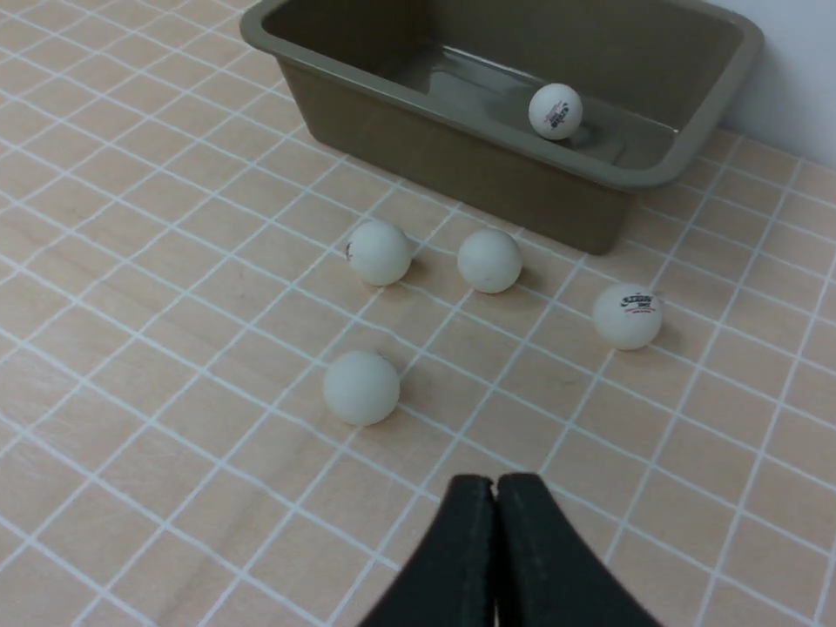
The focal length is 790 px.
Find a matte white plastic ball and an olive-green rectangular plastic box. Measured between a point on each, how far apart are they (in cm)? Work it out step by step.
Matte white plastic ball: at (625, 307), depth ~ 44.5 cm
Olive-green rectangular plastic box: at (459, 68), depth ~ 66.1 cm
Gap in the image plane ~ 22.7 cm
Depth gap = 66.1 - 44.5 = 21.6 cm
Total distance = sqrt(gap in the image plane**2 + depth gap**2) = sqrt(22.7**2 + 21.6**2) = 31.3 cm
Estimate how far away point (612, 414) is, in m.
0.44
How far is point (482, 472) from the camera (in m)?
0.41
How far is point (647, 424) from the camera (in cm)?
43.7
